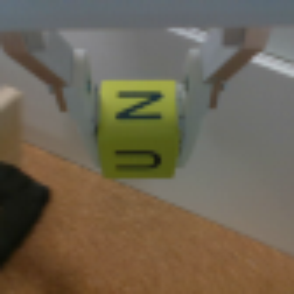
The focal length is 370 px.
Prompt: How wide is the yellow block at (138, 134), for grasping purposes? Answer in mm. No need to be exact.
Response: 36 mm.

